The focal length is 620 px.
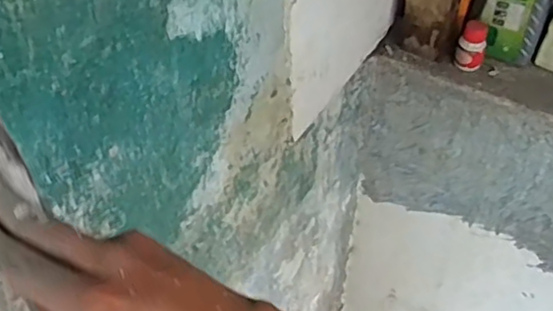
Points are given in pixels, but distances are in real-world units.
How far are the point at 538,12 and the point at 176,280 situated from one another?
2.521ft

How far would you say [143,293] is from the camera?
31.1 cm

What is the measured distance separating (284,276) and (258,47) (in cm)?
47.4

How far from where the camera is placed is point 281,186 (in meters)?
0.87

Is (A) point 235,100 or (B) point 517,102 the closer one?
(A) point 235,100

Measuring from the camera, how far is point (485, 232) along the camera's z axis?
1.10m

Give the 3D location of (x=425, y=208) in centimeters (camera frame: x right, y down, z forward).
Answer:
(27.6, 9.8, 114.6)

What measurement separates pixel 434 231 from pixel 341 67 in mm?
438

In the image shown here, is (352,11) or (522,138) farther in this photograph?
(522,138)

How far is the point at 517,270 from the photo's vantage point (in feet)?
3.65

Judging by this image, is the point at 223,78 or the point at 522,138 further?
the point at 522,138

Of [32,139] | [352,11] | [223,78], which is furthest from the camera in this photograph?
[352,11]

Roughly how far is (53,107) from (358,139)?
2.344ft

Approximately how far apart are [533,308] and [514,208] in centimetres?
24.4

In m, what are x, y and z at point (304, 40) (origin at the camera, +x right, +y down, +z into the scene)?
(0.033, -0.138, 0.736)

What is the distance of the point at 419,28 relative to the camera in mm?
949

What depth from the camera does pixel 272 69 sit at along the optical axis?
0.71m

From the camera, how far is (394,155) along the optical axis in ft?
3.62

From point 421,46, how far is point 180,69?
53.2cm

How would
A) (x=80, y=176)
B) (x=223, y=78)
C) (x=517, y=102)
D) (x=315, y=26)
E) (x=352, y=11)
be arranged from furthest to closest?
(x=517, y=102)
(x=352, y=11)
(x=315, y=26)
(x=223, y=78)
(x=80, y=176)

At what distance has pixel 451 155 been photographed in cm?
103.5

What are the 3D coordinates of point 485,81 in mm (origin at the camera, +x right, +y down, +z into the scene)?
(325, -116, 950)

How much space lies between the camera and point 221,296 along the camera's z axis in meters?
0.34
